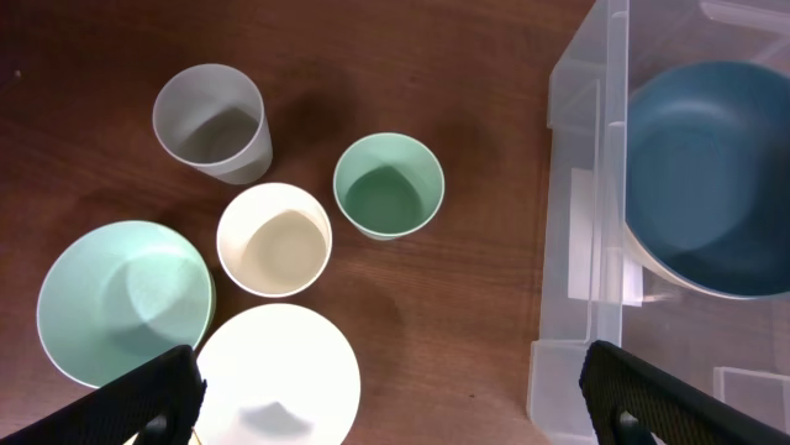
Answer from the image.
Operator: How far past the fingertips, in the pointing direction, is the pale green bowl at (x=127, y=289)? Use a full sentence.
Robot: Ignoring sideways offset, the pale green bowl at (x=127, y=289) is ahead of the fingertips along the approach axis by 20.0 cm.
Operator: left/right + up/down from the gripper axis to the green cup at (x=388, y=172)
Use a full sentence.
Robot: The in-plane displacement from the gripper axis to the green cup at (x=388, y=172) amounts to 0.7 cm to the left and 4.3 cm down.
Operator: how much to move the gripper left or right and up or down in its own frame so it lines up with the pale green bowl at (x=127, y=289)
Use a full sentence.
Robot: In the end effector's frame, pointing the fingers straight at the pale green bowl at (x=127, y=289) calls for a shift of 22.3 cm to the left and 12.2 cm down.
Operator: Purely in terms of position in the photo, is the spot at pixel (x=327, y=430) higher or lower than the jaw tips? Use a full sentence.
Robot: In the photo, the spot at pixel (x=327, y=430) appears lower than the jaw tips.
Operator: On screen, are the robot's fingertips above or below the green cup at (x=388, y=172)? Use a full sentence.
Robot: In the photo, the robot's fingertips are below the green cup at (x=388, y=172).
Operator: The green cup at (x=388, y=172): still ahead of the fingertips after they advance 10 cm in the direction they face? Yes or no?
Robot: yes
